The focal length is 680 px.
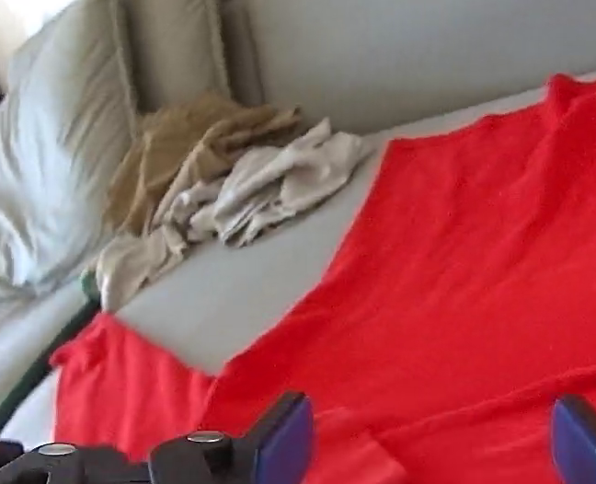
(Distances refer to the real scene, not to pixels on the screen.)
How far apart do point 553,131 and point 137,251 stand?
0.547 metres

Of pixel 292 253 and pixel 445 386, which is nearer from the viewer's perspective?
pixel 445 386

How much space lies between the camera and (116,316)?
75.5 cm

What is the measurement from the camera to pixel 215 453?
0.327 feet

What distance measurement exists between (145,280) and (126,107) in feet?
1.065

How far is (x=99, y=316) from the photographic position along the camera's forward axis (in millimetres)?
757

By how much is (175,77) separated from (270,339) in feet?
2.192

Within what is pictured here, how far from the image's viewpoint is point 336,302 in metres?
0.479

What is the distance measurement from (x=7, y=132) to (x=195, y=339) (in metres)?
0.942

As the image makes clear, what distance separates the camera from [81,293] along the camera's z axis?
919 mm

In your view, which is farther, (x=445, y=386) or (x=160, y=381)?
(x=160, y=381)

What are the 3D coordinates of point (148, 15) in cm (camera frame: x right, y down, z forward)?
(-24.2, -34.7, 101.5)

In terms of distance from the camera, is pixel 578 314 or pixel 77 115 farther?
pixel 77 115

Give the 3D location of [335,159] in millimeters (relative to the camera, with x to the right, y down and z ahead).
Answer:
(37, -84, 704)

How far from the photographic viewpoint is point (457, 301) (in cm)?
39.6

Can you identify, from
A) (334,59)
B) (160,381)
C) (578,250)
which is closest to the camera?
(578,250)

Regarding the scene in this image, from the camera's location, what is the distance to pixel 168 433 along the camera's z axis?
0.392 meters

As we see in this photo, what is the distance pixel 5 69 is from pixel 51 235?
1041mm

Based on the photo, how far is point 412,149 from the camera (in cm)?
64.9

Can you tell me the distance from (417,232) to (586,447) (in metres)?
0.421

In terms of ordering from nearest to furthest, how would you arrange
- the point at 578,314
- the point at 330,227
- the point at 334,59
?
1. the point at 578,314
2. the point at 330,227
3. the point at 334,59

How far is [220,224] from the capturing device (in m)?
0.769

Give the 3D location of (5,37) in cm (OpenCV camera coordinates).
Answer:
(-83.8, -55.8, 174.4)
